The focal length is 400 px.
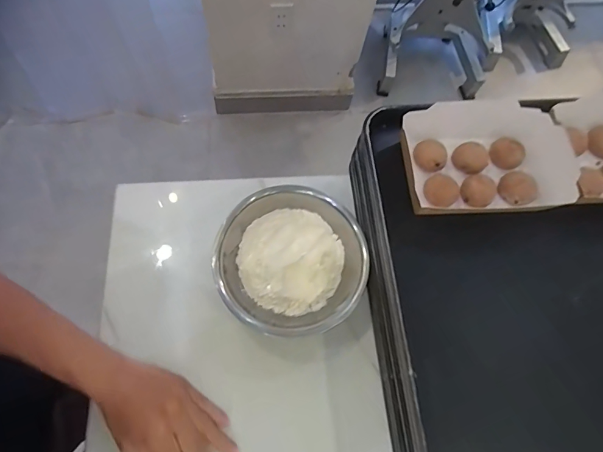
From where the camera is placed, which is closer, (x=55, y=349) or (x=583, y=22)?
(x=55, y=349)

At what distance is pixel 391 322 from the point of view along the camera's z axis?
16.66 inches

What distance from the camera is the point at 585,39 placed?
200.3 centimetres

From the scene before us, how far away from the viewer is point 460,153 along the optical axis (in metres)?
0.488

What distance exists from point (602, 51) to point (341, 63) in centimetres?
149.4

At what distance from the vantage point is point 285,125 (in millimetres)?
1661

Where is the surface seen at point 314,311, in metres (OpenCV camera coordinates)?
(0.014, 0.106, 0.513)

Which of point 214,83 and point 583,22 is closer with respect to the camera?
point 214,83

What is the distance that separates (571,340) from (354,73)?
1.279 metres

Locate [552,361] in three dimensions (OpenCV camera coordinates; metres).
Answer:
(0.304, 0.163, 0.526)

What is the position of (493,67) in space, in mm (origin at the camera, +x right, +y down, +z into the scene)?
(880, -735, 1856)

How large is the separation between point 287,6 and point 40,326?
114.2cm

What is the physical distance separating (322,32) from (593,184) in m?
1.043

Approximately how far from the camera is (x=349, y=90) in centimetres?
154.4

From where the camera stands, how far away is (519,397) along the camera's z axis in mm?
529

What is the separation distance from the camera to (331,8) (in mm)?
1219

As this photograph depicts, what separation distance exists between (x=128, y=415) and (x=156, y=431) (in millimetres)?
35

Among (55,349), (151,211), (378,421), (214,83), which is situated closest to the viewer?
(55,349)

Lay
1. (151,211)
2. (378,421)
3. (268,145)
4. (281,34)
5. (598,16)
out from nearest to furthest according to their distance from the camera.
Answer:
(378,421) → (151,211) → (281,34) → (268,145) → (598,16)

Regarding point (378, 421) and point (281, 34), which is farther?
point (281, 34)

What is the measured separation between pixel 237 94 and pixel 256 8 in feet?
1.242

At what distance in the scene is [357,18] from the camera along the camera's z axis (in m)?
1.278

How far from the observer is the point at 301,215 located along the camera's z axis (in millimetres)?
533
